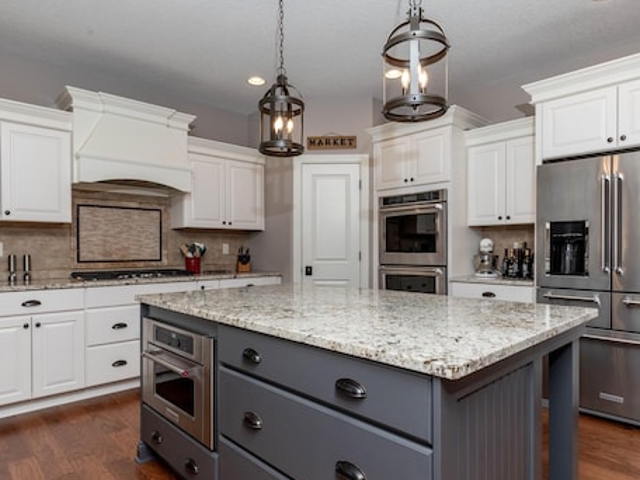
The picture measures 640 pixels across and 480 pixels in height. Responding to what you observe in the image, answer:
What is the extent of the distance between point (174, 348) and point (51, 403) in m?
1.83

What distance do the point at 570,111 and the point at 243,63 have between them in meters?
2.53

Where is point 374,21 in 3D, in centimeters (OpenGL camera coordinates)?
(37, 150, -311)

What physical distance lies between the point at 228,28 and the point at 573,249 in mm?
2845

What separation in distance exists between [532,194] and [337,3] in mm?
2062

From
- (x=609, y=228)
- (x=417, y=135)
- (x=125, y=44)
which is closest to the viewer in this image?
(x=609, y=228)

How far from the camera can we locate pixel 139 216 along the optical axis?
4258 millimetres

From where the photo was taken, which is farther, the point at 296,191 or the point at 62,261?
the point at 296,191

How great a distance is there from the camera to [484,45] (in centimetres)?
346

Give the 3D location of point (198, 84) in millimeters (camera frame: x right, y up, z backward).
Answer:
(-1165, 1478, -4270)

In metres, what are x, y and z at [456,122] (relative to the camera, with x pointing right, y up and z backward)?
(1.17, 1.00, -3.88)

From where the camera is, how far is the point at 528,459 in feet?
4.84

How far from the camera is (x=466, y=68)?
3.89m

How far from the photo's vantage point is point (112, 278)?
12.2ft

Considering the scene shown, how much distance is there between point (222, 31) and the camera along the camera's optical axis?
10.6 feet

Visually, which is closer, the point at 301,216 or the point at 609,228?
the point at 609,228

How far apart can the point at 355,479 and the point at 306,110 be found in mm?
4072

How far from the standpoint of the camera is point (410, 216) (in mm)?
4059

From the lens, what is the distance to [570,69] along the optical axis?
3.71m

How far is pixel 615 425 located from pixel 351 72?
3340mm

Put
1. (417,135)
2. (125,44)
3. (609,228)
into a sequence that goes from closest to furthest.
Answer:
1. (609,228)
2. (125,44)
3. (417,135)

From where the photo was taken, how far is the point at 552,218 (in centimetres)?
313
